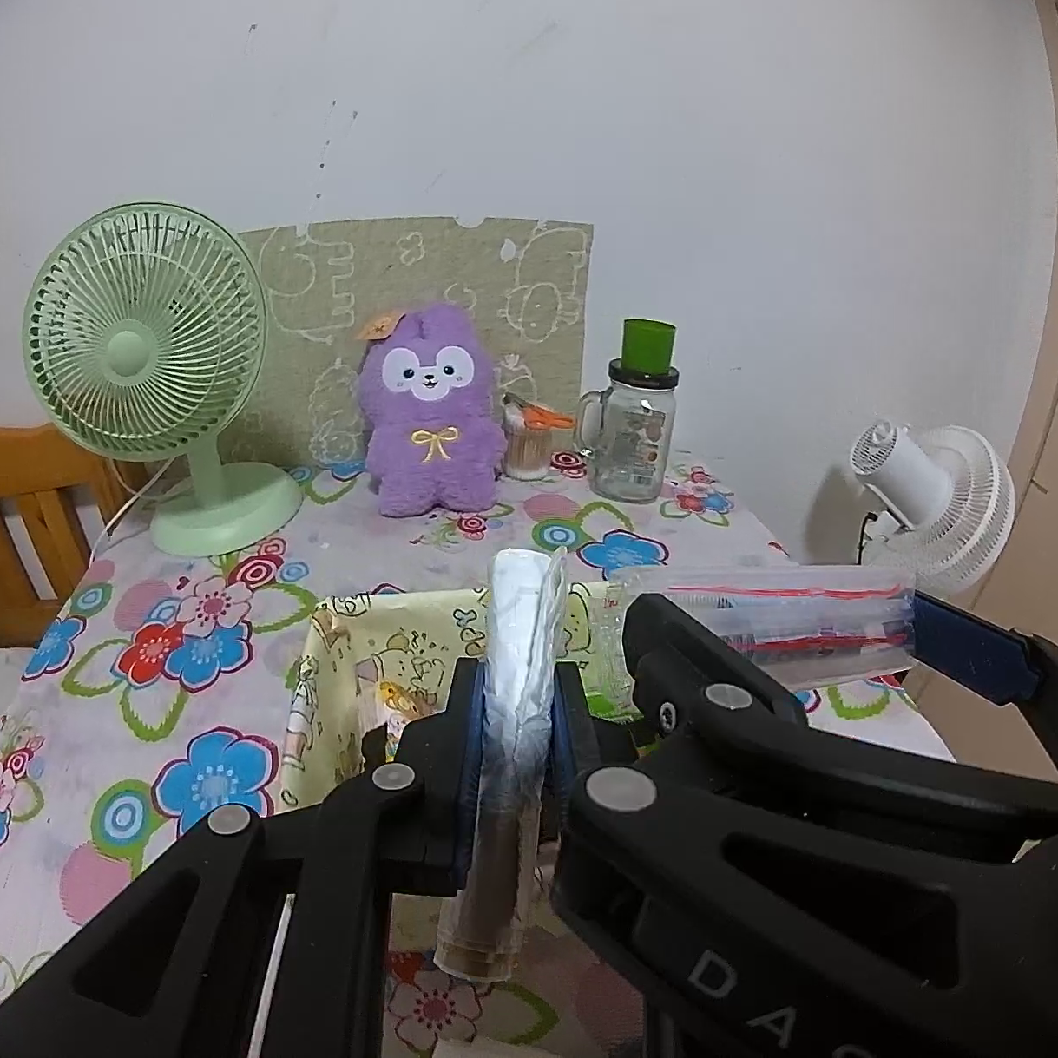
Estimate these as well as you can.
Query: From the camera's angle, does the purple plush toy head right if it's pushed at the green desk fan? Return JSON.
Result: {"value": "no"}
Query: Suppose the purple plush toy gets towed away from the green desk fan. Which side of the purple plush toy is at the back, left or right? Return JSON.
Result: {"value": "left"}
